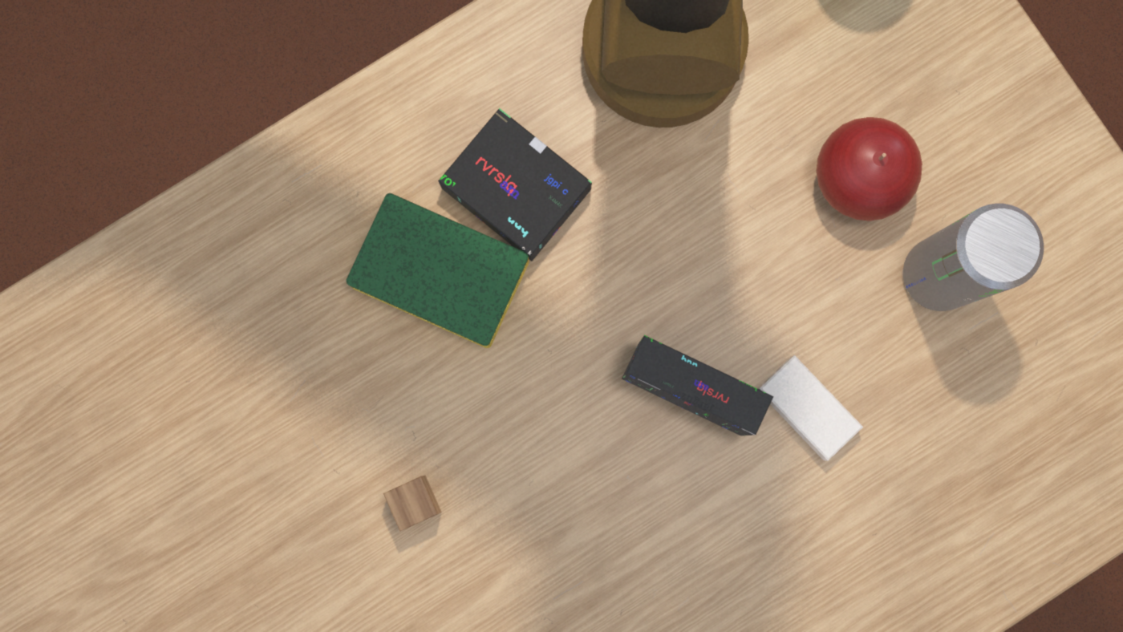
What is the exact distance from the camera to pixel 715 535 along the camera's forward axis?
89.4 cm

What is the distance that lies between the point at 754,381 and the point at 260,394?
0.347 metres

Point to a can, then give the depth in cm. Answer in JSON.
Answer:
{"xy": [974, 258], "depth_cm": 77.8}

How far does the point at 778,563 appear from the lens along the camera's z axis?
2.926 ft

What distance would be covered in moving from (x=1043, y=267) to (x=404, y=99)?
0.470 meters

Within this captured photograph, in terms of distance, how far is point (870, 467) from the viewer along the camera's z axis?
2.947 feet

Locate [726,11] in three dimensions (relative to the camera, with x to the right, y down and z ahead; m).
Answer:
(0.102, -0.189, 0.798)

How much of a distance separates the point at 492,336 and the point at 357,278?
101 millimetres

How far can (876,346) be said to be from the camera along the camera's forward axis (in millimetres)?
907

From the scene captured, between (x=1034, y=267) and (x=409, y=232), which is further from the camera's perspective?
(x=409, y=232)

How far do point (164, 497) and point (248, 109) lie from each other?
41.90 inches

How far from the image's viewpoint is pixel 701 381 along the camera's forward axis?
2.727 feet

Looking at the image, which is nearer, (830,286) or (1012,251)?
(1012,251)

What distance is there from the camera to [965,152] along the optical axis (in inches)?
36.25

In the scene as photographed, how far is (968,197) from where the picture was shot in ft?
3.010

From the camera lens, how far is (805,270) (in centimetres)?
91.3

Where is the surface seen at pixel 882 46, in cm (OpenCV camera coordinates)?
(23.2, -19.4, 92.9)

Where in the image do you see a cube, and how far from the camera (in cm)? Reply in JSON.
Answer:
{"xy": [412, 503], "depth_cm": 86.9}

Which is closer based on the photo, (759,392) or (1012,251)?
(1012,251)
